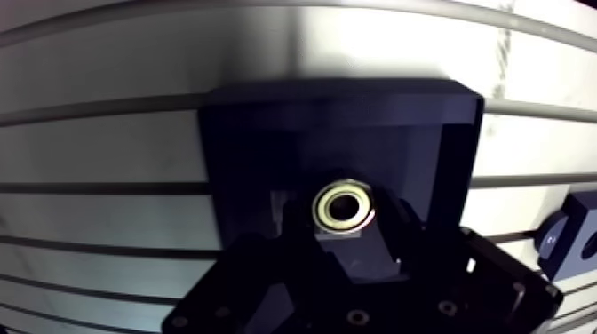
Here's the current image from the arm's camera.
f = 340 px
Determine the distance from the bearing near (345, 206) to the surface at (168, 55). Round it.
approximately 12 cm
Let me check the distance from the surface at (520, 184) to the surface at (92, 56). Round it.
approximately 27 cm
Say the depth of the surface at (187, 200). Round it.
approximately 19 cm
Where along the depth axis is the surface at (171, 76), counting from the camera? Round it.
approximately 15 cm
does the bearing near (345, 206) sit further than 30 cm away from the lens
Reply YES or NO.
NO
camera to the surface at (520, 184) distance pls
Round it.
approximately 19 cm
